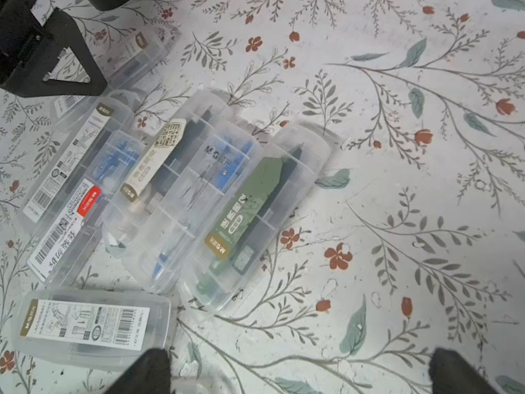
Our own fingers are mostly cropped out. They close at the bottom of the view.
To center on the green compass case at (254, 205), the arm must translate left.
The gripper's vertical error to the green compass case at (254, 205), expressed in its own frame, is 1.3 in down.
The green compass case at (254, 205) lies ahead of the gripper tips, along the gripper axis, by 5.5 in.
